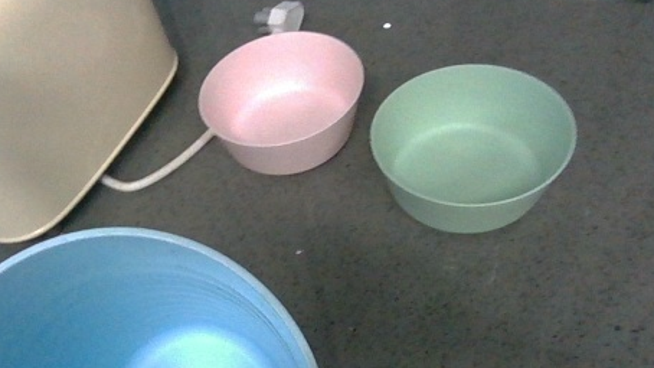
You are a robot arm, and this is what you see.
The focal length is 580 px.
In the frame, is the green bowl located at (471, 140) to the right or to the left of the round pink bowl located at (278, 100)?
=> Right.
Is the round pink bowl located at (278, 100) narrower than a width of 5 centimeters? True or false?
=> False.
